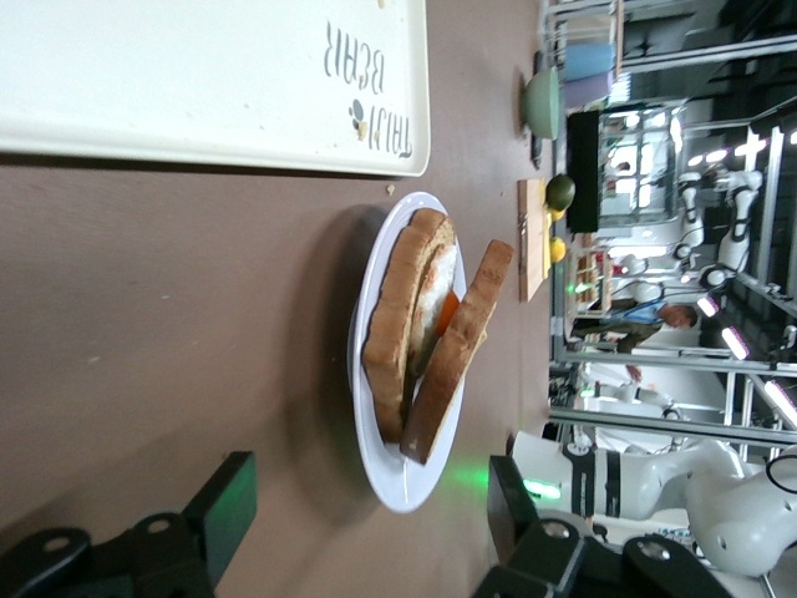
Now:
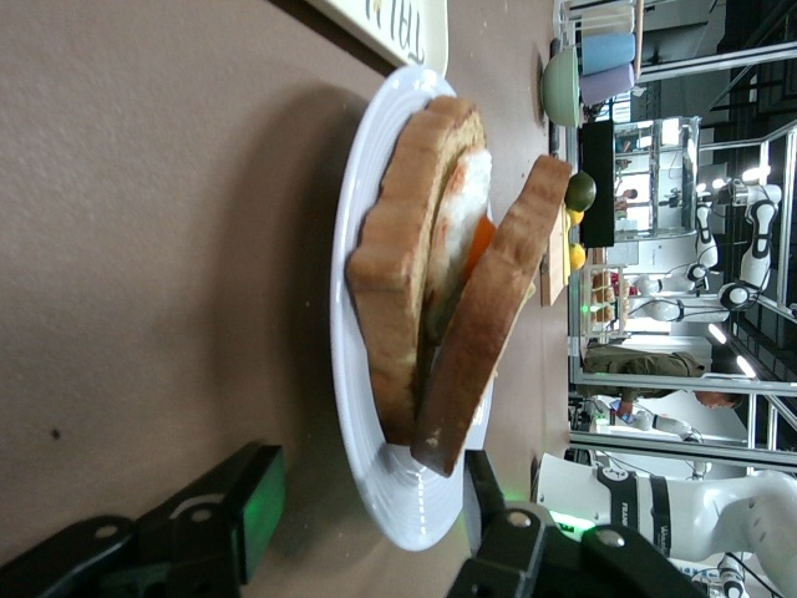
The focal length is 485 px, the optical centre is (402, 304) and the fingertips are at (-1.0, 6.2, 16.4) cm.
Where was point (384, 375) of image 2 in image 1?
[382, 405]
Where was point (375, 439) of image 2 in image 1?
[377, 444]
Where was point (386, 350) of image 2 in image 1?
[384, 394]
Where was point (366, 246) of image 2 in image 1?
[372, 339]
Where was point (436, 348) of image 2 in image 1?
[416, 381]
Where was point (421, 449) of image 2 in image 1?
[406, 448]
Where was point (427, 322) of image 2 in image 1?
[410, 367]
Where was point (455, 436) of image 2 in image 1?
[426, 444]
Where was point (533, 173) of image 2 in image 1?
[486, 258]
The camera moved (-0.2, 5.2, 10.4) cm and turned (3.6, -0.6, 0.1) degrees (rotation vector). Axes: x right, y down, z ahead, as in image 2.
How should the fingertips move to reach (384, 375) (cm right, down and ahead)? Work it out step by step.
Same point in image 1: (382, 405)
Lens distortion: small
With the camera's turn undone = (382, 405) rotated by (-3.6, 0.6, -0.1) degrees = (387, 437)
Shift in y = 437 - 375 = 62 px
Pixels from centre = 437 - 304 = 133 px
Depth = (focal length × move down - pixels from centre × move ahead) / shift = (485 × 5.2 - 133 × 10.4) / 62 = (2522 - 1383.2) / 62 = 1138.8 / 62 = 18.4 cm
Right of the camera = (x - centre x) × depth / focal length = (384 - 402) × 18.4 / 485 = -0.7 cm
Down from the camera = (y - centre y) × depth / focal length = (375 - 304) × 18.4 / 485 = 2.7 cm
From the fingertips = (right, down, depth) - fingertips = (-0.7, 2.7, 18.4) - (-1.0, 6.2, 16.4) = (0.3, -3.5, 2.0) cm
Between the fingers? no
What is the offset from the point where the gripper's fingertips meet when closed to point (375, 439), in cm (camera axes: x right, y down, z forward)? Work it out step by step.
Same point in image 1: (377, 444)
Lens distortion: small
With the camera's turn undone = (377, 444) rotated by (-3.6, 0.6, -0.1) degrees = (382, 478)
Shift in y = 478 - 439 = 39 px
Pixels from centre = 478 - 304 = 174 px
Depth = (focal length × move down - pixels from centre × move ahead) / shift = (485 × 5.2 - 174 × 10.4) / 39 = (2522 - 1809.6) / 39 = 712.4 / 39 = 18.3 cm
Right of the camera = (x - centre x) × depth / focal length = (375 - 402) × 18.3 / 485 = -1.0 cm
Down from the camera = (y - centre y) × depth / focal length = (439 - 304) × 18.3 / 485 = 5.1 cm
From the fingertips = (right, down, depth) - fingertips = (-1.0, 5.1, 18.3) - (-1.0, 6.2, 16.4) = (0.0, -1.1, 1.9) cm
Between the fingers? no
